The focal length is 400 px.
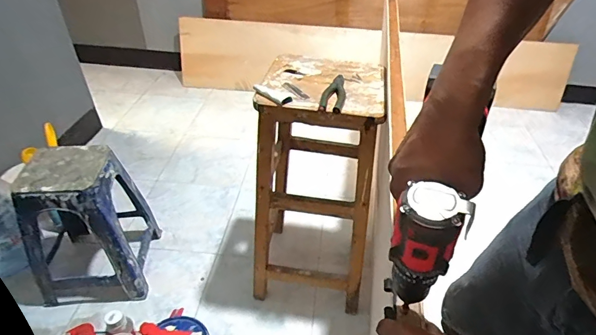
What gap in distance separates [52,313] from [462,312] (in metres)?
1.330

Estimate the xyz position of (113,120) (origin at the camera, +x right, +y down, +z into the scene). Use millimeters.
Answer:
(-1050, -267, 2344)

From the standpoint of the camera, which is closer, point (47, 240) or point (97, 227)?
point (97, 227)

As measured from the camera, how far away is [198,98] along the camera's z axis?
250.2 centimetres

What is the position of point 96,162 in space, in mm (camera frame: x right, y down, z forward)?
(-616, -14, 1256)

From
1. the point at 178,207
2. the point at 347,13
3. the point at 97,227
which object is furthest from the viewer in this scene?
the point at 347,13

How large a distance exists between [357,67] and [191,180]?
1.101m

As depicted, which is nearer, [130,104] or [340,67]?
[340,67]

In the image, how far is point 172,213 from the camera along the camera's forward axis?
171.8 centimetres

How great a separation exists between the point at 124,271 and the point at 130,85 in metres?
1.678

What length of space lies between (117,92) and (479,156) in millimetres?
2607

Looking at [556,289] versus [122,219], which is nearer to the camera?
[556,289]

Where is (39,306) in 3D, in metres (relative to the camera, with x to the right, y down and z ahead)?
(-0.867, 0.467, 1.373)

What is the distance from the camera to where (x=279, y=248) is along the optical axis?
164.5 centimetres

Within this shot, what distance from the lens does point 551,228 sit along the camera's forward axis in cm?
45.7

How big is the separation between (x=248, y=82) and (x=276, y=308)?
1.678 meters

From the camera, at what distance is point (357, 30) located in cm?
245.4

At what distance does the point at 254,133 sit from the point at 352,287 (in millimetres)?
1216

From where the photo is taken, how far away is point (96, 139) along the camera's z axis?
212.0 cm

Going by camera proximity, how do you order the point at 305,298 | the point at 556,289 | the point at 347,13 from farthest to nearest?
the point at 347,13
the point at 305,298
the point at 556,289

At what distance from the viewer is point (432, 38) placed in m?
2.375

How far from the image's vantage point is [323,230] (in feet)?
5.515

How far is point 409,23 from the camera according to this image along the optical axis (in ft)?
7.996
